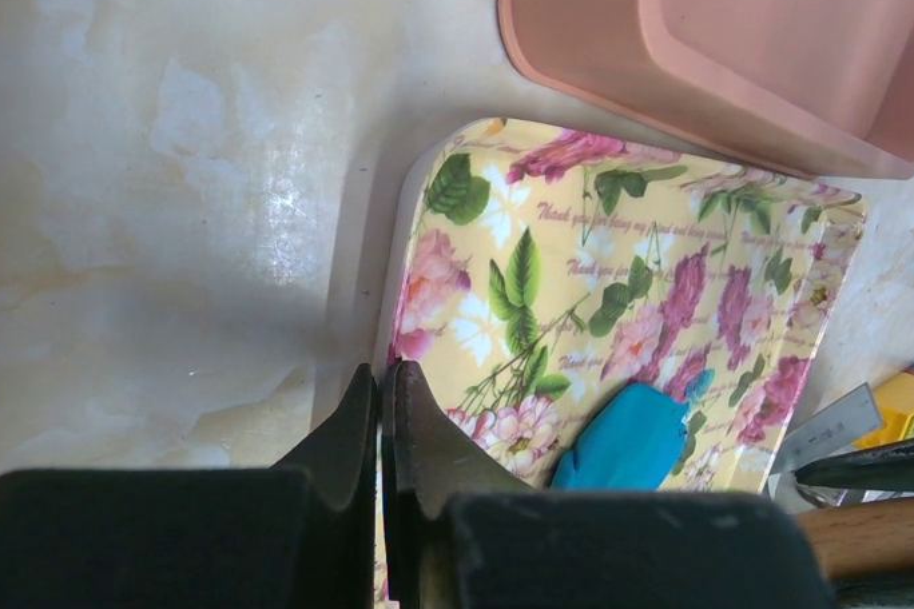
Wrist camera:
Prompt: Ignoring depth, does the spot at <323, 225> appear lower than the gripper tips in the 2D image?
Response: No.

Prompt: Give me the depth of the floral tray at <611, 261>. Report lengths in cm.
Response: Its depth is about 20 centimeters.

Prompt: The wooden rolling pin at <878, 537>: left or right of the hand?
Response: Easy: right.

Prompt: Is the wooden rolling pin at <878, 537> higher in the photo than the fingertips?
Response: No.

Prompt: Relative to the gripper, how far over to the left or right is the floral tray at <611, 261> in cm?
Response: For the floral tray at <611, 261>: 8 centimeters to the right.

